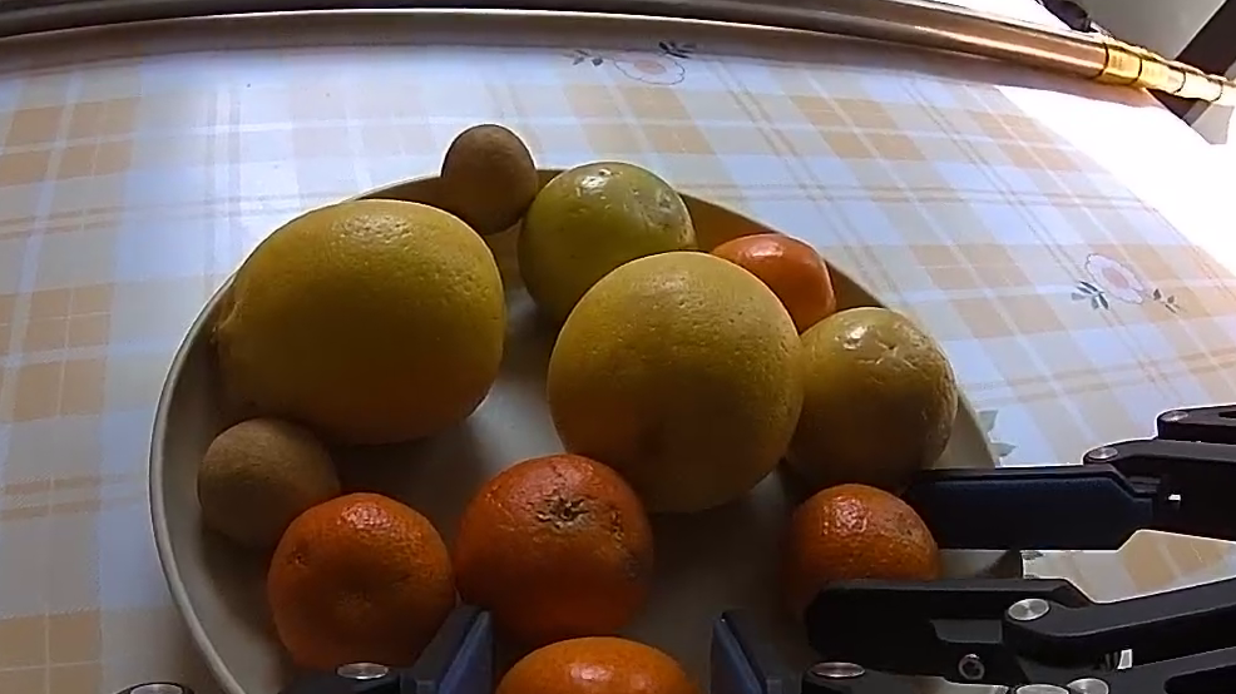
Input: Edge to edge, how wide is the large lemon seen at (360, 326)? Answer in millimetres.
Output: 61 millimetres
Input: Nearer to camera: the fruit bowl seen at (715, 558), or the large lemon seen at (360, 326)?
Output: the large lemon
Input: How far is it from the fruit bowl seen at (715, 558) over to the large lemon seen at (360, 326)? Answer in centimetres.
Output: 9.4 centimetres
